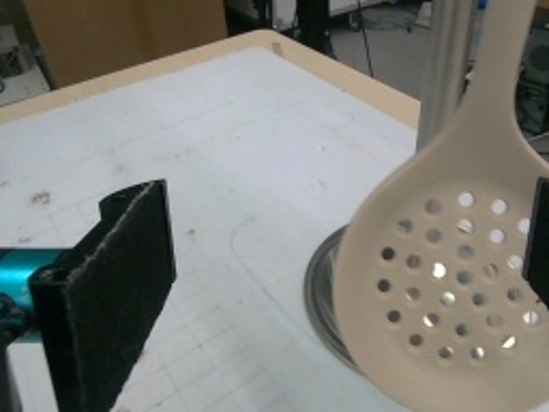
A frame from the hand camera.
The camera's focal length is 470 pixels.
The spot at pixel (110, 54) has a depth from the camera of 193.8 centimeters.
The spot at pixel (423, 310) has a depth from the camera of 17.6 centimeters.
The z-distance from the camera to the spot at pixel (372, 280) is 17.4 centimeters.
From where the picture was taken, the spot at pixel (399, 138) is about 45.4 centimeters away.
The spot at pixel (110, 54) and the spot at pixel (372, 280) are 201.1 centimeters apart.
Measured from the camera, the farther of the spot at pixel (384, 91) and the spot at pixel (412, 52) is the spot at pixel (412, 52).
